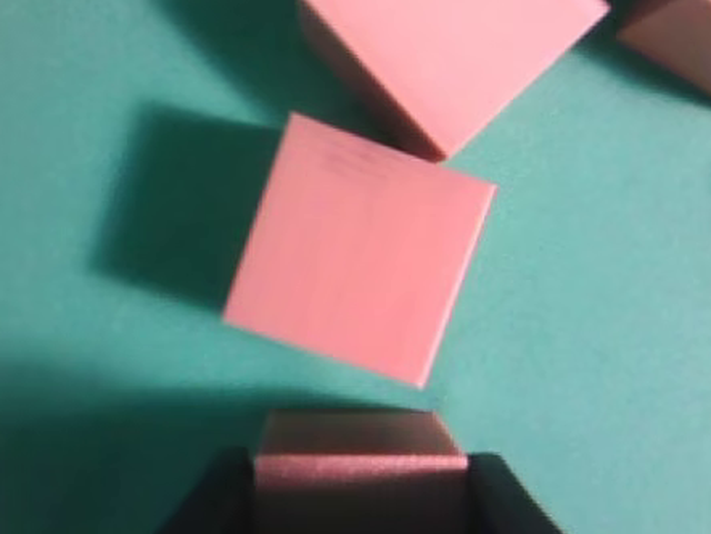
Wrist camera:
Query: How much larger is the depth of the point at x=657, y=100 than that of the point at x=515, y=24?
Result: 0.032 m
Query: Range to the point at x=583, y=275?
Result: 0.139 m
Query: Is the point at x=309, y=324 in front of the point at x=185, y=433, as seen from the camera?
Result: yes
